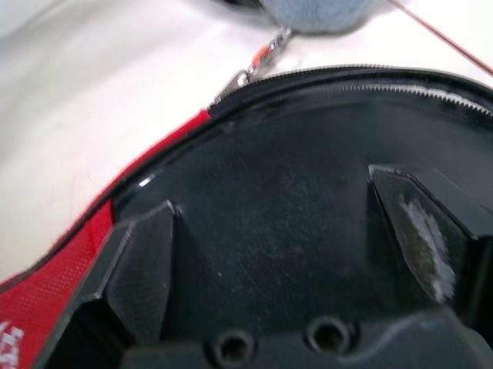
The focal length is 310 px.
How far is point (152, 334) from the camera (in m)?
0.073
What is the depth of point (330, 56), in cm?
15.4
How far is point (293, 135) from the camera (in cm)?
11.4
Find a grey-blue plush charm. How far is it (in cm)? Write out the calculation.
Position in the image: (306, 15)
Endpoints: (273, 16), (363, 16)
Size in pixels = 363 − 273 = 90 px
Physical size ≈ 4.8 cm
Distance = focal length × physical size / size in pixels = 310 × 4.8 / 90 = 16.5 cm
